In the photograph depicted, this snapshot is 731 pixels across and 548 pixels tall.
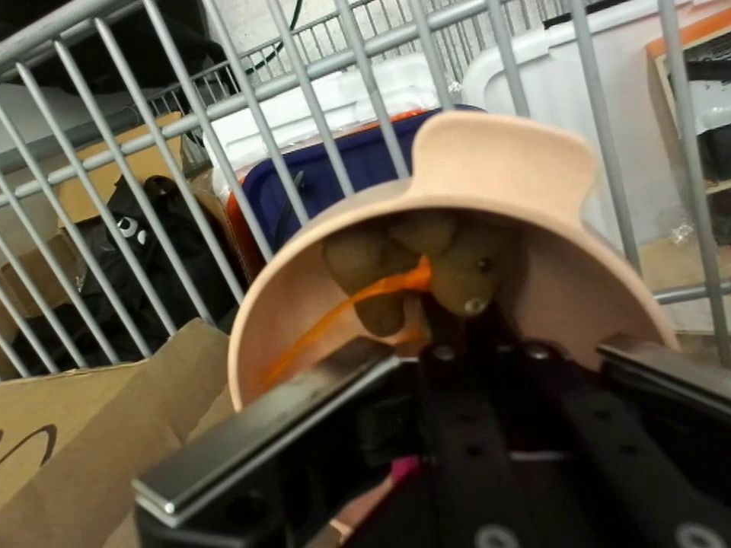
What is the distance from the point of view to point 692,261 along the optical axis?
53.2 centimetres

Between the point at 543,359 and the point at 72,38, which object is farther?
the point at 72,38

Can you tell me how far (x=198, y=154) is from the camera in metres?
0.69

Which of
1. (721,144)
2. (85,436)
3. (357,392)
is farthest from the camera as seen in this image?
(721,144)

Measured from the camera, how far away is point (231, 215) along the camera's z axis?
620 millimetres

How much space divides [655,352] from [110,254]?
685 mm

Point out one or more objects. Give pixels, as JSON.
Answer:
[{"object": "orange strip", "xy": [350, 300]}]

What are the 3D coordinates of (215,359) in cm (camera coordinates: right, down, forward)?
(-5.8, 3.3, 21.7)

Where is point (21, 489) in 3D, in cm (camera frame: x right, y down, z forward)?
(-9.0, 5.7, 14.6)

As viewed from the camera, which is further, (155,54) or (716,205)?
(155,54)

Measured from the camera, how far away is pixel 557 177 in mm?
123

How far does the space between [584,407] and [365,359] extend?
1.81 inches

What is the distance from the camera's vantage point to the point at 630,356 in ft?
0.40

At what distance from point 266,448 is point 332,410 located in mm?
16

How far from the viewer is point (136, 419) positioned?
0.588 feet

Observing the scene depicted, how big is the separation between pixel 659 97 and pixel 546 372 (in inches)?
18.50

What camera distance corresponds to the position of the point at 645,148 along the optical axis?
0.54m

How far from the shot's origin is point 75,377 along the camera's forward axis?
0.812 feet
